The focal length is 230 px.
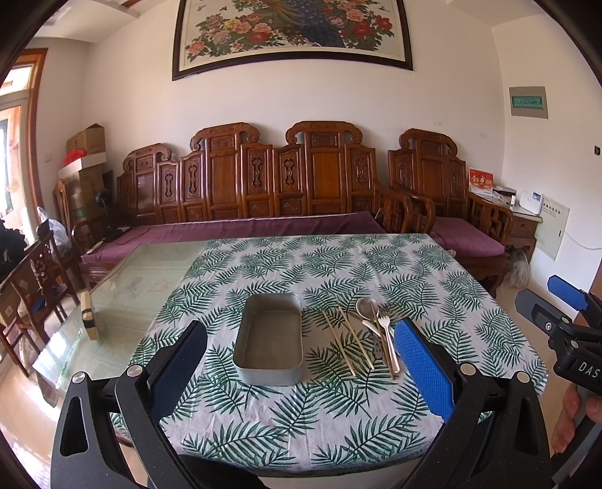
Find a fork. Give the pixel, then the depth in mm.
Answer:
(385, 325), 449 mm

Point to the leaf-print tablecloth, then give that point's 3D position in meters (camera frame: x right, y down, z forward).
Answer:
(339, 271), at (0.118, 0.047, 0.702)

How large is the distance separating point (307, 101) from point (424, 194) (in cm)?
107.0

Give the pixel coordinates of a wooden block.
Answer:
[90, 316]

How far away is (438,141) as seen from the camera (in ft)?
4.492

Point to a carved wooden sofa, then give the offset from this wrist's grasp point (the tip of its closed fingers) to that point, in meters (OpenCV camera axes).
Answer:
(263,196), offset (-0.250, -0.442, 1.397)

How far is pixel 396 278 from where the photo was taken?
65.5 cm

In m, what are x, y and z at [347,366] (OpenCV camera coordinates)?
(0.089, 0.210, 0.397)

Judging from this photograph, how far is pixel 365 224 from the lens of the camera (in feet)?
4.363

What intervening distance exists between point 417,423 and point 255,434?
0.262 meters

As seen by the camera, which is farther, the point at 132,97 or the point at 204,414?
the point at 132,97

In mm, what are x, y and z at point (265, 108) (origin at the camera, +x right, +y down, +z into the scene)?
(-242, -1026, 1362)

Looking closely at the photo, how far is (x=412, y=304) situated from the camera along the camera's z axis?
0.543m

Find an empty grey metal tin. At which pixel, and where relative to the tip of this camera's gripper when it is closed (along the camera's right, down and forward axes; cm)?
(270, 340), offset (-6.4, 14.4, 33.2)

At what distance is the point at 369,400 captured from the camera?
32.7cm

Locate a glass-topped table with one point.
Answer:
(124, 293)

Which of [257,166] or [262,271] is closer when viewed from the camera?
[262,271]

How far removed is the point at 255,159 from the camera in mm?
1469

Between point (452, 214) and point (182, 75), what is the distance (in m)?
2.344

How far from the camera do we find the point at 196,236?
1292mm

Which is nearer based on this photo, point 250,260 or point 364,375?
point 364,375

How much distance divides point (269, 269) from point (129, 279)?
1.733 feet

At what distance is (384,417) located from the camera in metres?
0.292
